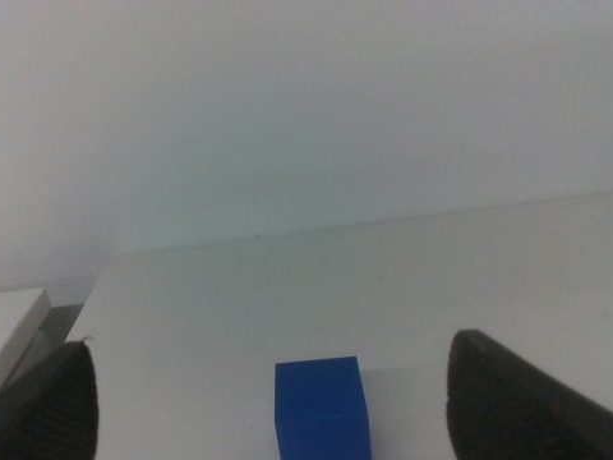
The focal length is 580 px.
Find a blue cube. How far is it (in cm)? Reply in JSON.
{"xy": [321, 408], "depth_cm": 31.7}
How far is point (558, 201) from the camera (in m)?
0.615
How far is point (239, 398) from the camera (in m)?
0.408
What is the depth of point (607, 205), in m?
0.588
